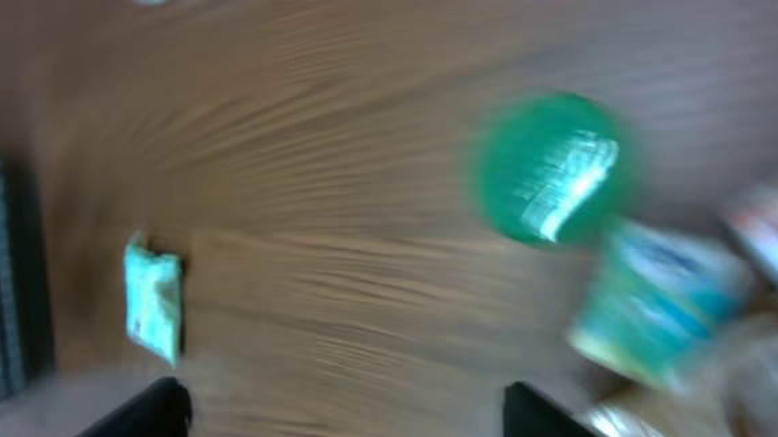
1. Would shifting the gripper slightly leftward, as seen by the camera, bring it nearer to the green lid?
No.
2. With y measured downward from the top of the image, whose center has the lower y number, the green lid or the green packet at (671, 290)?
The green lid.
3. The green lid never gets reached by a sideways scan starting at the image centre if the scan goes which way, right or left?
Left.
